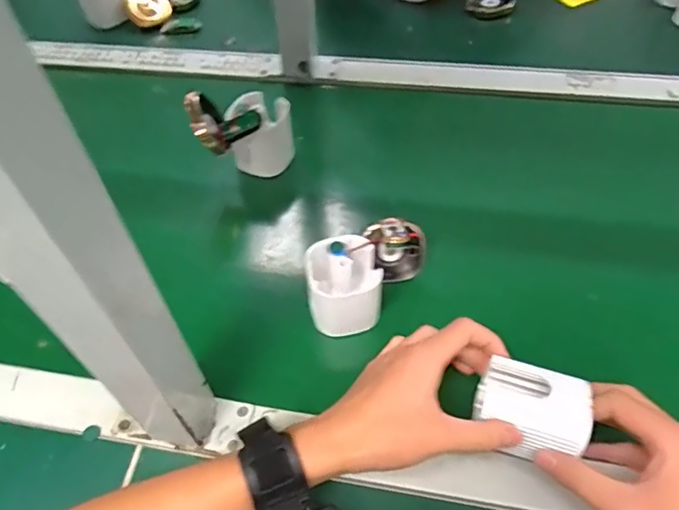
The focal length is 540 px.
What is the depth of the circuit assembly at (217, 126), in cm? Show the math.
Opposite edges: (183, 100), (260, 126)
Physical size ≈ 7.5 cm
Size in pixels = √((260 - 183)² + (126 - 100)²) = 81 px
Depth = focal length × physical size / size in pixels = 540 × 7.5 / 81 = 50.0 cm
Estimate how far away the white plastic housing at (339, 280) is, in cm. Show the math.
Opposite edges: (344, 234), (344, 336)
Physical size ≈ 8.1 cm
Size in pixels = 336 - 234 = 102 px
Depth = focal length × physical size / size in pixels = 540 × 8.1 / 102 = 42.9 cm
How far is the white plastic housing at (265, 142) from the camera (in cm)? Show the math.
Opposite edges: (259, 91), (259, 177)
Physical size ≈ 8.7 cm
Size in pixels = 177 - 91 = 86 px
Depth = focal length × physical size / size in pixels = 540 × 8.7 / 86 = 54.6 cm
